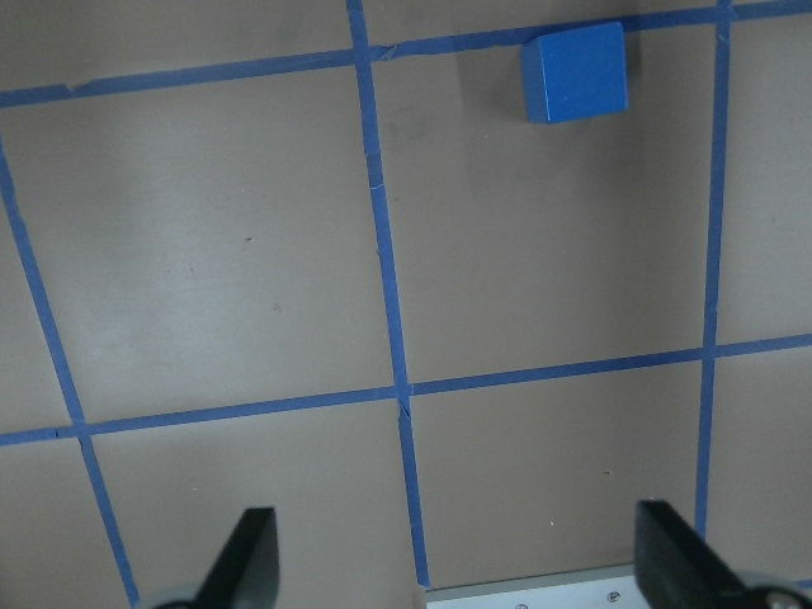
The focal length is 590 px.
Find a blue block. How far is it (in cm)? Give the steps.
Position in the image: (574, 70)
Edges: (524, 83), (624, 65)
Size in the image = sqrt((624 - 524)^2 + (83 - 65)^2) = 102 px
True size: about 6.1 cm
Distance from the camera = focal length * true size / size in the image = 590 * 6.1 / 102 = 35.3 cm
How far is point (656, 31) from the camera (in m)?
0.383
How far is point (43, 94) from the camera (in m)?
0.376
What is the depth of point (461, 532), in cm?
49.3
